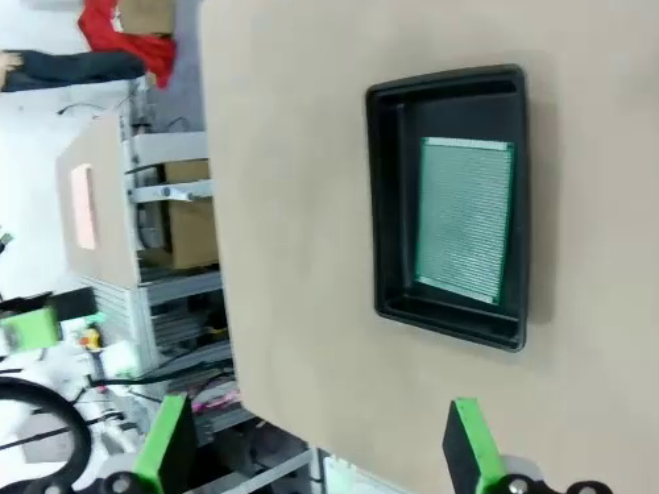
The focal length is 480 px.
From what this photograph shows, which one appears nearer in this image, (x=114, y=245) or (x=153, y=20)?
(x=114, y=245)

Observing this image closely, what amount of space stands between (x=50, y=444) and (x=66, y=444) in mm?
100

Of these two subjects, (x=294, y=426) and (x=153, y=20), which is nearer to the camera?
(x=294, y=426)

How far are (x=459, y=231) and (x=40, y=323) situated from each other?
299mm

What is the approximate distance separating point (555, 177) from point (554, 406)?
166mm

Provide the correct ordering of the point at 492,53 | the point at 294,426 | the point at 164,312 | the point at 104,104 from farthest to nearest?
the point at 104,104 → the point at 164,312 → the point at 294,426 → the point at 492,53

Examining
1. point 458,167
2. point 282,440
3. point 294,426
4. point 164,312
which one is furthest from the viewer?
point 282,440

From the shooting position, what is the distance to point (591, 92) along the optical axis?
263 millimetres

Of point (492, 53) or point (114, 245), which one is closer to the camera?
point (492, 53)

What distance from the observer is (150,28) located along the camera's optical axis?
7.885ft

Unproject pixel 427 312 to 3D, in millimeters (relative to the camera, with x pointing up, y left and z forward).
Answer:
(-52, -78, 365)

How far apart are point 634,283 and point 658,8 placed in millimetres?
178

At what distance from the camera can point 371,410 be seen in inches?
17.97

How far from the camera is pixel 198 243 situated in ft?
5.421

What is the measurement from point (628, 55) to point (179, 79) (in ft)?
9.083

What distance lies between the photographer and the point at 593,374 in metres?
0.284

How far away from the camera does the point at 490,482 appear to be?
0.095m

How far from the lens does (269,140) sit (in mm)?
518

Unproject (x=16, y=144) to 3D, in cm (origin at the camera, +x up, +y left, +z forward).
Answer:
(70.8, 203.3, 255.5)

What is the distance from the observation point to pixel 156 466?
97mm

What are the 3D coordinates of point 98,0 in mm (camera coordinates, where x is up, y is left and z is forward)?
(1513, 1370, 2331)

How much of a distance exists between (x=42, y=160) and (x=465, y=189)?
311.6cm

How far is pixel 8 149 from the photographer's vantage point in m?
2.518
